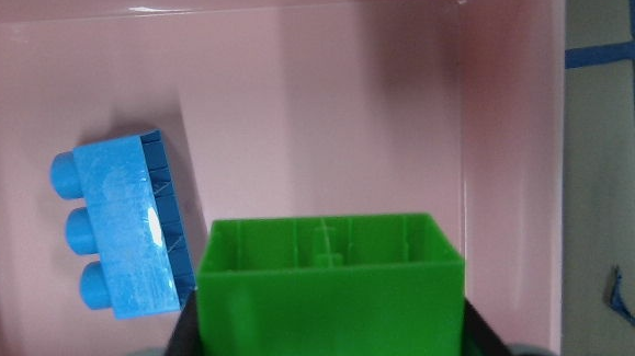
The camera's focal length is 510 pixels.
Q1. Which way should the blue block @ (x=128, y=224) be pushed to move it toward the nearest side edge of the photo, left or right?
A1. left

Q2. If this image were projected onto a thin translucent screen, which side of the blue block @ (x=128, y=224) would the green block @ (x=339, y=302) seem to be on, left or right, to someone standing beside the projector?
A2. right

Q3. If a grayscale depth render shows close things white and distant things black, which would be whiter, the blue block @ (x=128, y=224) or the green block @ (x=339, y=302)?
A3. the green block

